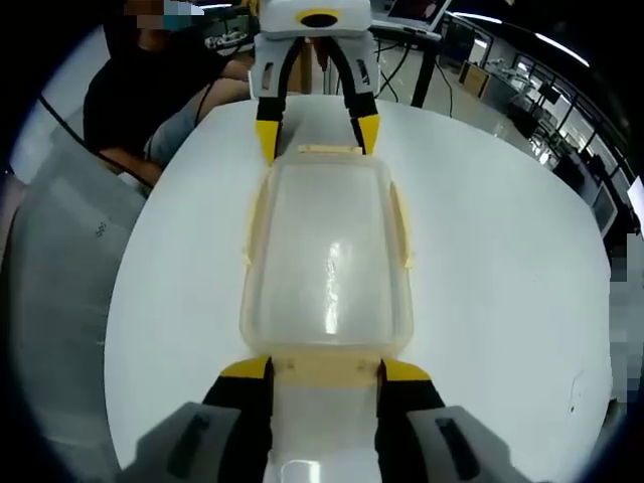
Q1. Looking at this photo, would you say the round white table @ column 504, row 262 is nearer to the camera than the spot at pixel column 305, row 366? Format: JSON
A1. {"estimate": false}

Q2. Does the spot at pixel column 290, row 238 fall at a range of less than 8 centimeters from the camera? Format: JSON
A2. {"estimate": false}

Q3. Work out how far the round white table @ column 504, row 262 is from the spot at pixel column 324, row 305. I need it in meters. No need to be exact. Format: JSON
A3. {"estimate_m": 0.18}

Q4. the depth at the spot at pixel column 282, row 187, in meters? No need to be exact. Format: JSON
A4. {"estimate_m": 0.17}

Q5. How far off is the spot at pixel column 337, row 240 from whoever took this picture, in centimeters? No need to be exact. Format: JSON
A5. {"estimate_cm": 14}

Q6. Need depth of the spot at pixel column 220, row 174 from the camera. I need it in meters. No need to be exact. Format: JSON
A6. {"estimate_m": 0.19}

